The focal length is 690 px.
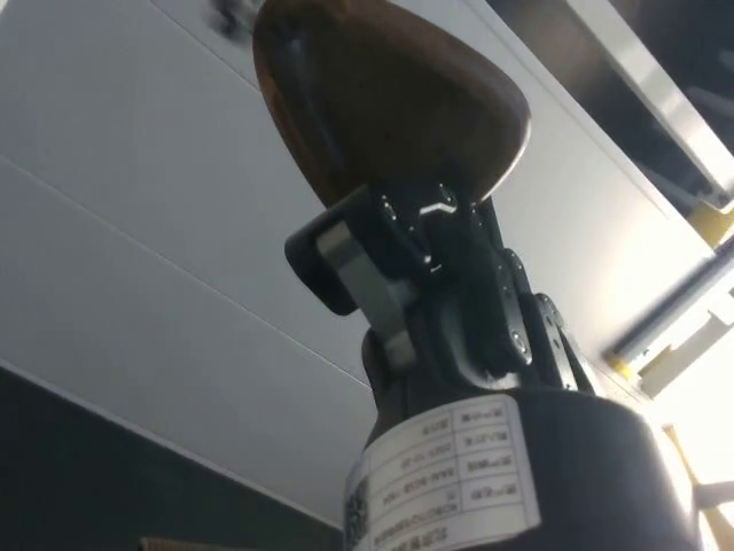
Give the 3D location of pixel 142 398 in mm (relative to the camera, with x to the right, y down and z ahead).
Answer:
(-485, 237, 1503)

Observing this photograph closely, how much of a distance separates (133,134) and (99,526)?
0.772m

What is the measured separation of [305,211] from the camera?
1360 millimetres

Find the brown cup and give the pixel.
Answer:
[383, 98]

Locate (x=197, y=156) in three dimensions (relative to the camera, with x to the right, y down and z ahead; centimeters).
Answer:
(-31.4, -24.1, 128.2)

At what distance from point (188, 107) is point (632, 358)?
1.118 meters

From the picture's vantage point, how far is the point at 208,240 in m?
1.366

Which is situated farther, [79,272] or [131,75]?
[79,272]

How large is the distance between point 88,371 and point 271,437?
0.429m

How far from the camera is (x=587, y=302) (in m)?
1.553

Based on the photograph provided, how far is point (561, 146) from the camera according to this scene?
1348mm

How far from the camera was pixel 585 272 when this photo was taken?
1.511 m

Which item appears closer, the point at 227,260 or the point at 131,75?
the point at 131,75

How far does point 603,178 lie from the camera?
4.596 feet

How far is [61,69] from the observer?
1.182 m

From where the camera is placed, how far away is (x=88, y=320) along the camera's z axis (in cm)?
140.9

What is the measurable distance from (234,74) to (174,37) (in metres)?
0.111

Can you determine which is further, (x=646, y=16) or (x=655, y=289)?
(x=646, y=16)
